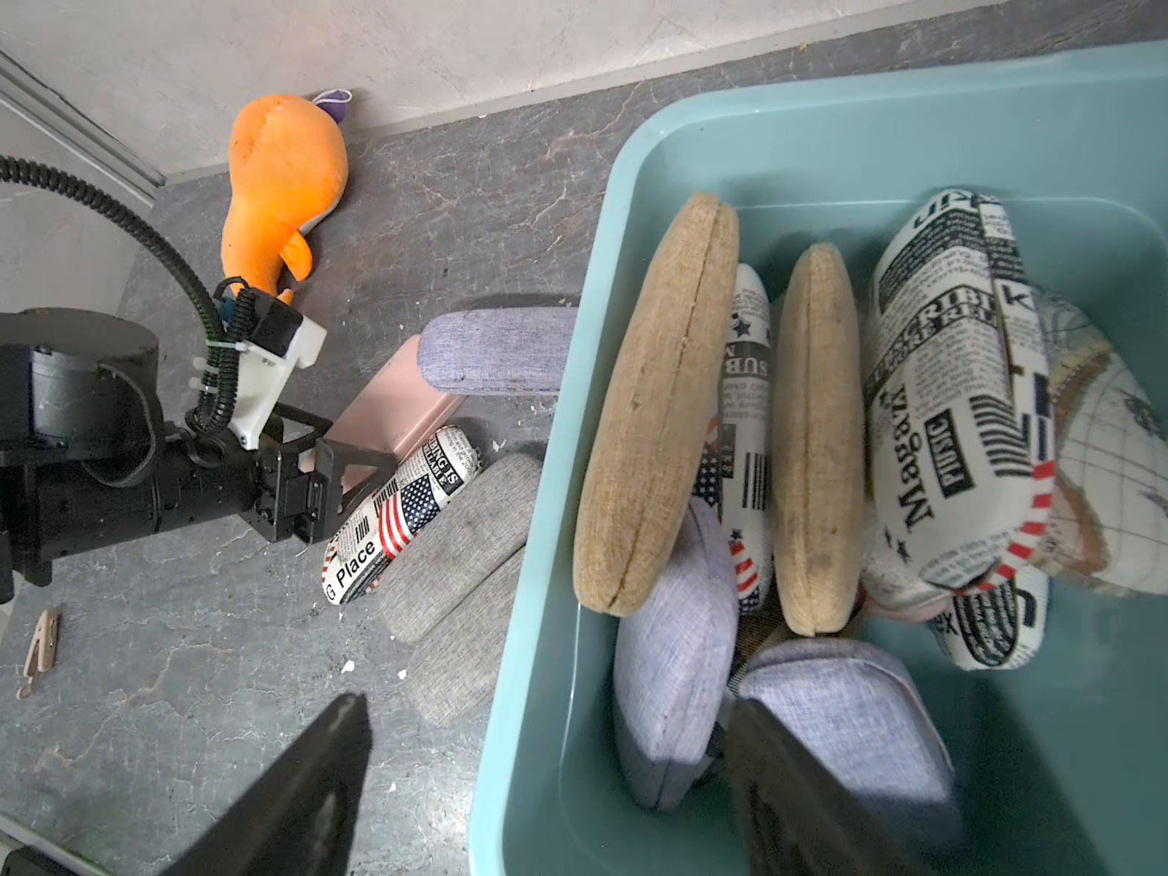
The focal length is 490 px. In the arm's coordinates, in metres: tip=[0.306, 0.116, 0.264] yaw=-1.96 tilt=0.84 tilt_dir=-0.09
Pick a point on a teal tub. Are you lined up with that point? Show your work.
Teal tub: at (1117, 746)
Spot straight below the gripper: (646, 666)
Offset right in the image ≈ 0.165 m
Offset up in the image ≈ -0.022 m
Image right, in the arm's axes = (cos(yaw), sin(yaw)) = (cos(-1.96), sin(-1.96)) = (-0.379, -0.925)
Image up, in the arm's axes = (-sin(yaw), cos(yaw)) = (0.925, -0.379)
Move = offset right * image right + offset up * image up = 0.165 * (-0.379, -0.925) + (-0.022) * (0.925, -0.379) = (-0.083, -0.144) m
Target = tip + move = (0.306, 0.116) + (-0.083, -0.144) = (0.223, -0.028) m
Distance to move = sqrt((-0.083)^2 + (-0.144)^2) = 0.166 m
Lined up (within 0.02 m)? 0.166 >= 0.02, so no
